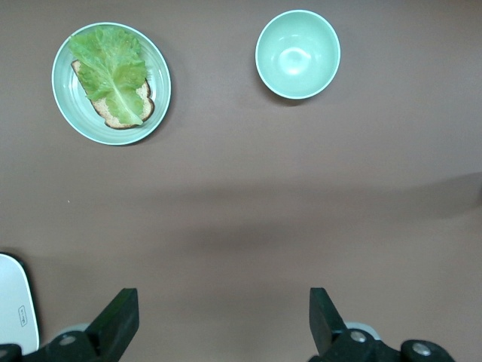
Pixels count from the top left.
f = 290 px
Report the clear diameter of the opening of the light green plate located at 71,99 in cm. 19.0 cm
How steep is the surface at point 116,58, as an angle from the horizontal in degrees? 19°
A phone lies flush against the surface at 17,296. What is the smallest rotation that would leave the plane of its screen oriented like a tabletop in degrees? 74°
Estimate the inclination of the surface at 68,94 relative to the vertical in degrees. 65°
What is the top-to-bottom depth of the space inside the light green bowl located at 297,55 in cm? 4.4 cm
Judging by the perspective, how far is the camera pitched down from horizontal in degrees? 81°
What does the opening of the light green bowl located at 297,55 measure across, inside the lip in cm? 12.5 cm
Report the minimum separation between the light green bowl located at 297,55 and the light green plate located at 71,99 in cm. 14.7 cm
